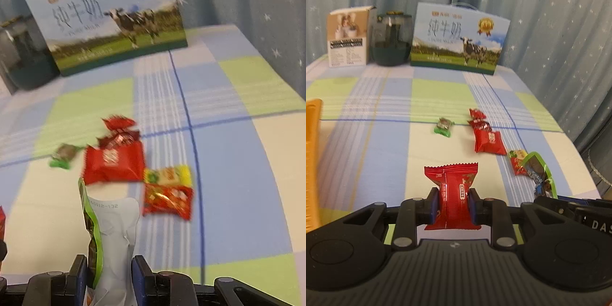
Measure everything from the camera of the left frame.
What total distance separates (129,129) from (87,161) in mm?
85

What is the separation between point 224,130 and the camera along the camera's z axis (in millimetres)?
312

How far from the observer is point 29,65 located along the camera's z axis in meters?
0.53

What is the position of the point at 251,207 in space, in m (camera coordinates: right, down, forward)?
(0.090, 0.045, 0.230)

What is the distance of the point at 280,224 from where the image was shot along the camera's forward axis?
210 mm

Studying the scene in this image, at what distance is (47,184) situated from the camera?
310mm

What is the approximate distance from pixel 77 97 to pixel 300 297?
17.09 inches

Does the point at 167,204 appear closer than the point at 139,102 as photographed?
Yes

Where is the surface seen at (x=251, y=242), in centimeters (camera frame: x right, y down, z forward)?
(8.3, 7.0, 20.5)

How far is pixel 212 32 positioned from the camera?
1.871 feet

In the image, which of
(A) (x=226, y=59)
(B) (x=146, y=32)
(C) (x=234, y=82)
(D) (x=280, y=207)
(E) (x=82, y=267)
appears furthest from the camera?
(B) (x=146, y=32)

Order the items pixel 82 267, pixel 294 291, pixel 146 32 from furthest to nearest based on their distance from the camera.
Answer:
pixel 146 32, pixel 294 291, pixel 82 267

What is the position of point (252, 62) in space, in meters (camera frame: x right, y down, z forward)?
(0.171, -0.157, 0.425)

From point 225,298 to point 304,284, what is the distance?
0.467ft

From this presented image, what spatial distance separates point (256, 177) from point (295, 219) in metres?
0.06

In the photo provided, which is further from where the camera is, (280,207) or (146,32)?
(146,32)

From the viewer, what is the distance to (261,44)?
70.3cm

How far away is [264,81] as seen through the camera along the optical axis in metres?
0.37

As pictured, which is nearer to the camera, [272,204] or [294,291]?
[294,291]

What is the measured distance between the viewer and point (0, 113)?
514mm

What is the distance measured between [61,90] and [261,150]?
1.289 ft

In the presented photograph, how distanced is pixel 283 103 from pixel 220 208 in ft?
0.61

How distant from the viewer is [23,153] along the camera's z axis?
0.38 m
